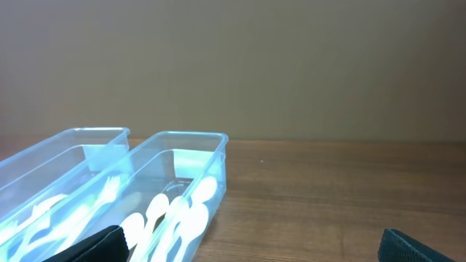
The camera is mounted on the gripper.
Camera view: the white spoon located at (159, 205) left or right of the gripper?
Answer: Measured against the claw, the white spoon located at (159, 205) lies left.
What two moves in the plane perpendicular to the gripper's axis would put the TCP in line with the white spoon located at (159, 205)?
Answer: In the tool frame, pointing the fingers straight at the white spoon located at (159, 205) calls for a shift of 0.145 m to the left and 0.180 m down.
